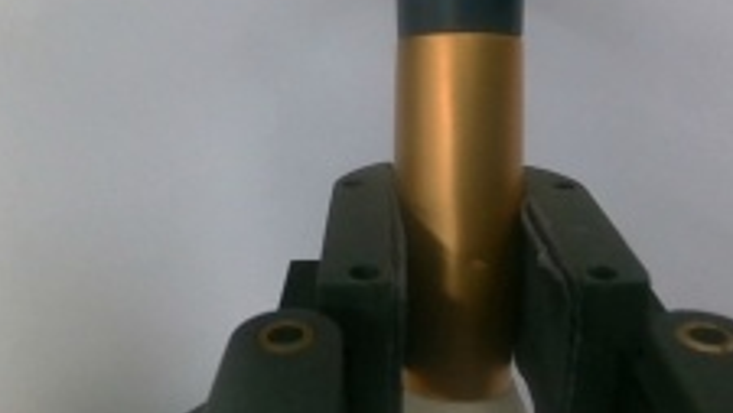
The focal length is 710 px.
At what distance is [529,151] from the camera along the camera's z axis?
0.19 m

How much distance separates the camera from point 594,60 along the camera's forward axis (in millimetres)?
206

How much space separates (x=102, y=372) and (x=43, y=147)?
0.08 meters

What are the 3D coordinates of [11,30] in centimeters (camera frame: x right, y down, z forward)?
(-12.8, -6.4, 25.7)

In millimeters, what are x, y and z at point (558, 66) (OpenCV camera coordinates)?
(57, -42, 207)

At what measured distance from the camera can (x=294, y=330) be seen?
67 mm

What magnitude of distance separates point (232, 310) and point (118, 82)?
9.6 centimetres

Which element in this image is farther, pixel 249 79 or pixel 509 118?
pixel 249 79

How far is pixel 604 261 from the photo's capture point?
0.221 feet

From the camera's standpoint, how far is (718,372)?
2.35 inches

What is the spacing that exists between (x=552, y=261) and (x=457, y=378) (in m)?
0.02

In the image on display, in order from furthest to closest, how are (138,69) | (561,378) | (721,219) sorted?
(138,69) > (721,219) > (561,378)

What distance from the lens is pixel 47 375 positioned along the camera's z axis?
0.19 m

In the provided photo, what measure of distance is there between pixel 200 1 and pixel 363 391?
208mm

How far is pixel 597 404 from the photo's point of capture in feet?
0.23

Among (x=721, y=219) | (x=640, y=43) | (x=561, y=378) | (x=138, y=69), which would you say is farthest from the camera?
(x=138, y=69)

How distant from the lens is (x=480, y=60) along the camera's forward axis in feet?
0.24

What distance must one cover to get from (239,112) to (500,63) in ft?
0.51

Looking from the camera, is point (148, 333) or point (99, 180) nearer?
point (148, 333)

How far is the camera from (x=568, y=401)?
0.225ft

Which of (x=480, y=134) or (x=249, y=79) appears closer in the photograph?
(x=480, y=134)

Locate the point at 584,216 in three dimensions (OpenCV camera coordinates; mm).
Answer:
(24, 1, 76)
